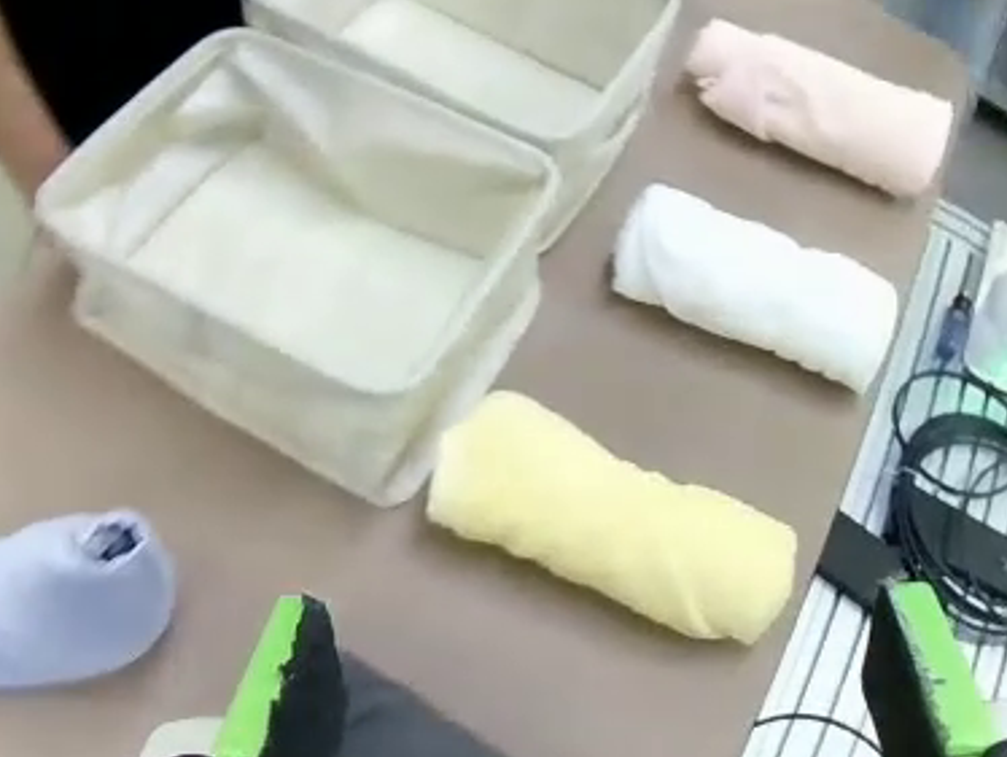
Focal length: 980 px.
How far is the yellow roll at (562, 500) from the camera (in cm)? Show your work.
Physical size ≈ 22.5 cm
Opposite edges: (442, 442), (778, 605)
Size in the image = sqrt((778 - 442)^2 + (605 - 442)^2) = 373 px
Depth = focal length * physical size / size in the image = 980 * 22.5 / 373 = 59.1 cm
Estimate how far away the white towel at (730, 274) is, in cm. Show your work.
Physical size ≈ 21.2 cm
Opposite edges: (623, 231), (890, 340)
Size in the image = sqrt((890 - 623)^2 + (340 - 231)^2) = 288 px
Depth = focal length * physical size / size in the image = 980 * 21.2 / 288 = 72.1 cm
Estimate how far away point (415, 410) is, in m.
0.56
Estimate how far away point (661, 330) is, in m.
0.73
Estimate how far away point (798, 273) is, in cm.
69.1
